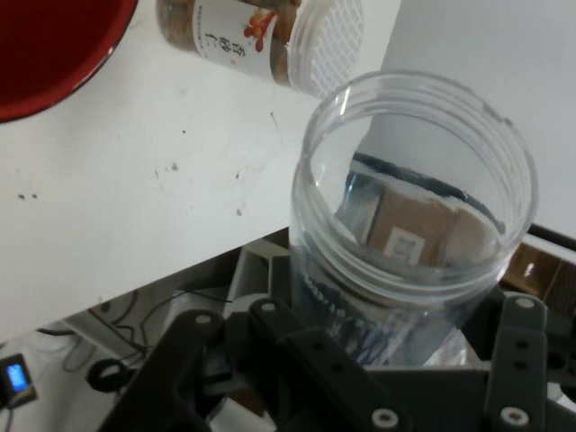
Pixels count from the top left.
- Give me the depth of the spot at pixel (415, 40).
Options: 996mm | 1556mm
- 996mm
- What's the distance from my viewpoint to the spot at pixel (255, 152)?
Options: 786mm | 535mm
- 535mm
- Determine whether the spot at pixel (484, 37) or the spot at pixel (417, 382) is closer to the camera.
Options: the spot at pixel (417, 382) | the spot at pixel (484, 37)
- the spot at pixel (417, 382)
